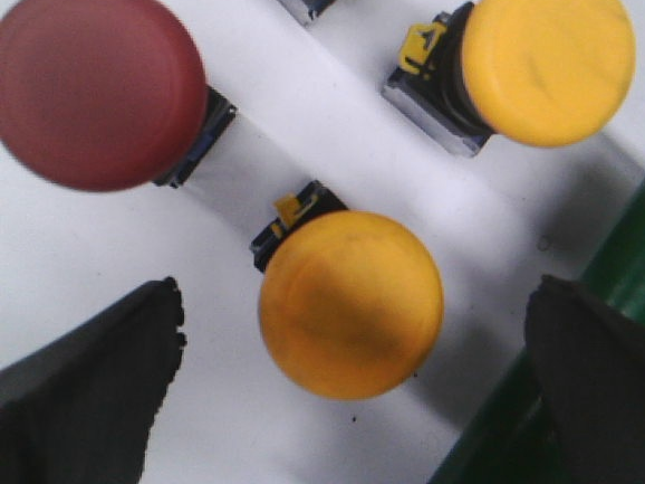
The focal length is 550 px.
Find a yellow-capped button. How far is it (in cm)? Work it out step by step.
Pixel: (549, 45)
Edge pixels: (462, 54), (634, 54)
Apparent size = 634 - 462 = 172 px
Physical size ≈ 3.7 cm
Depth = focal length × physical size / apparent size = 550 × 3.7 / 172 = 11.8 cm
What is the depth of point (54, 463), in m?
0.068
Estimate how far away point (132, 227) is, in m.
0.174
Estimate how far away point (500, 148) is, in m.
0.194
